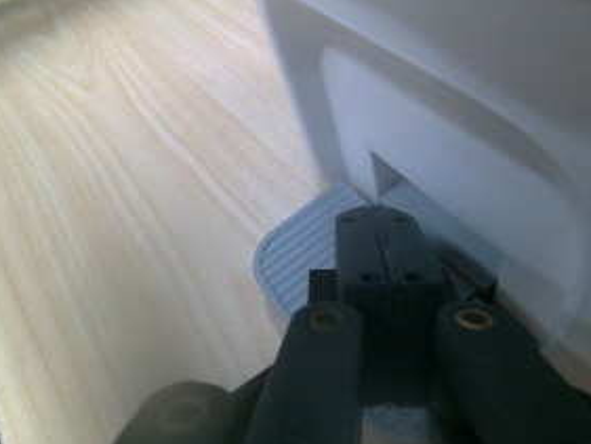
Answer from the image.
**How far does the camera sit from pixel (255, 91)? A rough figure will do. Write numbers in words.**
Nineteen centimetres

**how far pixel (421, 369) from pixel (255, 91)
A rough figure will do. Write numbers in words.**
Fourteen centimetres

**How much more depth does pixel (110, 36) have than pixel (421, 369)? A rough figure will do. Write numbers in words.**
Seventeen centimetres

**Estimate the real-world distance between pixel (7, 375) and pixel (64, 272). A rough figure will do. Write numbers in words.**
Three centimetres

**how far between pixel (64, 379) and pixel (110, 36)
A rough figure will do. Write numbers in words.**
Nineteen centimetres

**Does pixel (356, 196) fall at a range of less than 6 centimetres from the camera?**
No

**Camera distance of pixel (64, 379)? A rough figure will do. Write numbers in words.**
Thirteen centimetres

